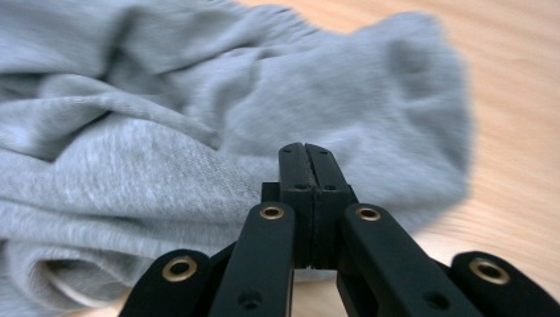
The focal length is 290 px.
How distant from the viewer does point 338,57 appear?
181 mm

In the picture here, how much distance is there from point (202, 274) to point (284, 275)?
0.65 inches

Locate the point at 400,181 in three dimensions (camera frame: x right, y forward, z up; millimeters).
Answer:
(60, 143, -12)

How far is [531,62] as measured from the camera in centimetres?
20.9

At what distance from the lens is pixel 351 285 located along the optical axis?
7.2 cm

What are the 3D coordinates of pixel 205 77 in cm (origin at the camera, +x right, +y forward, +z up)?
(-4.7, 18.3, 5.2)

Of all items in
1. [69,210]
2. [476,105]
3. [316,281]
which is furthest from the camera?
[476,105]

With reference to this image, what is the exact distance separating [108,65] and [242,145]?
10.5 cm

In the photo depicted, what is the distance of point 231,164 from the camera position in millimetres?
133

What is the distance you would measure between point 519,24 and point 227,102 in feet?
0.805

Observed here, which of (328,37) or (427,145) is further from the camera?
(328,37)

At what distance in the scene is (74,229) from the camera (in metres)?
0.103

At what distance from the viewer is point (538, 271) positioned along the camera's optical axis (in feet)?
0.446

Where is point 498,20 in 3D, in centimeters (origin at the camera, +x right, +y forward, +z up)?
(18.0, 23.4, 11.3)

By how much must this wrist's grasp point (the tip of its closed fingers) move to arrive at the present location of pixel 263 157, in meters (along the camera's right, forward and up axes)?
(-0.018, 0.045, 0.007)

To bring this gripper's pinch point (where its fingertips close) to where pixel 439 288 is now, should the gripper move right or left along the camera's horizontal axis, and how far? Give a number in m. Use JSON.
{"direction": "right", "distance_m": 0.019}

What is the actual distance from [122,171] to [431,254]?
0.148m

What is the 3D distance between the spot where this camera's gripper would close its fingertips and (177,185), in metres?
0.050

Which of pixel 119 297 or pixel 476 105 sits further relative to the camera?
pixel 476 105

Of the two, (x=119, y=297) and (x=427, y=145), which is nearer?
(x=119, y=297)

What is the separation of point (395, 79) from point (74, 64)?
0.197 metres

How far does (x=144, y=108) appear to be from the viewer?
0.143 metres

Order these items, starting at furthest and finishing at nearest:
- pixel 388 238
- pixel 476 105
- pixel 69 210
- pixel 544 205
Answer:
pixel 476 105, pixel 544 205, pixel 69 210, pixel 388 238

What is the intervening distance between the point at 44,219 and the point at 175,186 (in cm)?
4.6

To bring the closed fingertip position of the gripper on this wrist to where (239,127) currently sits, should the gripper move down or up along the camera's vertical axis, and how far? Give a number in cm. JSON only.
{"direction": "up", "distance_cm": 2.4}

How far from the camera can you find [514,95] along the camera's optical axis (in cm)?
19.2

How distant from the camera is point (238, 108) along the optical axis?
6.77 inches
